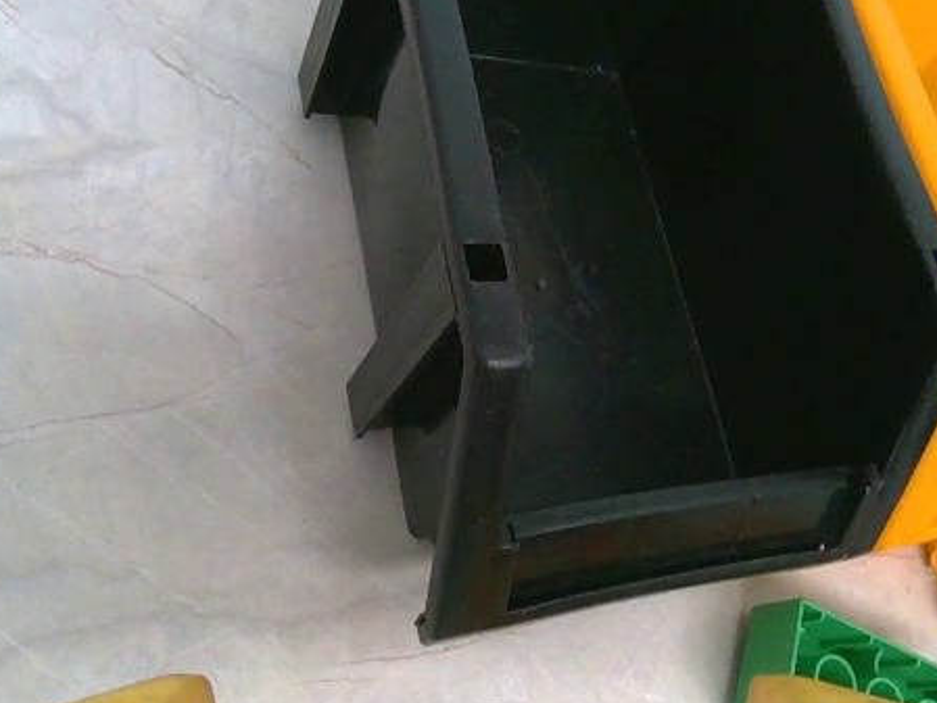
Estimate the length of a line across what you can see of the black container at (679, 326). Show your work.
Real size: about 12.9 cm
Edges: (367, 280), (914, 169)
Size in pixels = sqrt((914 - 367)^2 + (280 - 169)^2) = 558 px
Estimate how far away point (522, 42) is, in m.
0.250
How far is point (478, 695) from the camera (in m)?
0.189
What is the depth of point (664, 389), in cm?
23.7
